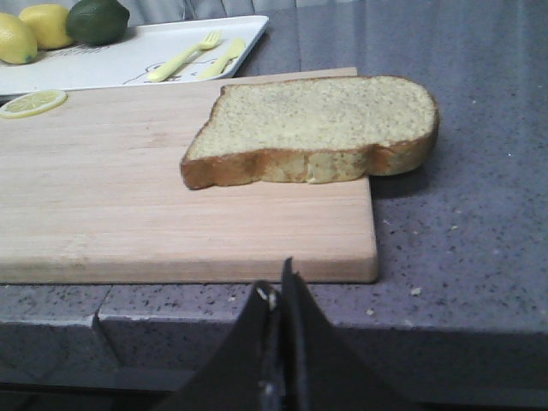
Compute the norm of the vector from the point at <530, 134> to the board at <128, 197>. Approximately 25.3 centimeters.
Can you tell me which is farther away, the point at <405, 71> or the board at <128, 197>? The point at <405, 71>.
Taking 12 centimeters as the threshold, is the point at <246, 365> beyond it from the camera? No.
